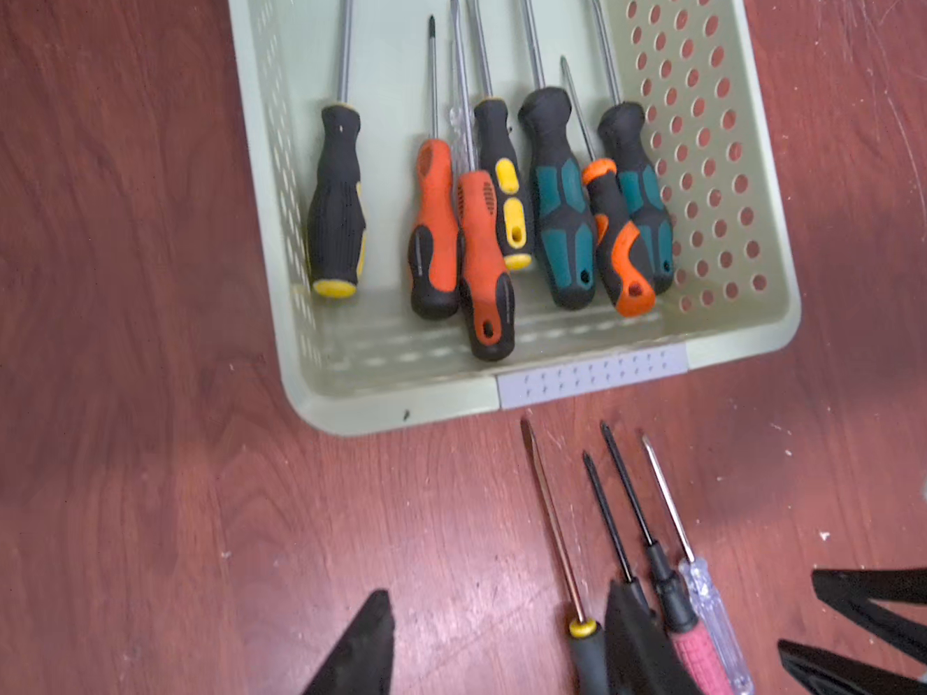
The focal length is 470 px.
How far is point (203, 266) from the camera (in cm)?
21.2
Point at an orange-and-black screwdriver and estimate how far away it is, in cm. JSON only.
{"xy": [432, 249], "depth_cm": 22.1}
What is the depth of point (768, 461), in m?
0.294
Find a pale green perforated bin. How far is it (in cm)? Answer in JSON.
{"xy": [376, 369], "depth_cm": 22.8}
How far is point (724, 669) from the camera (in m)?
0.253
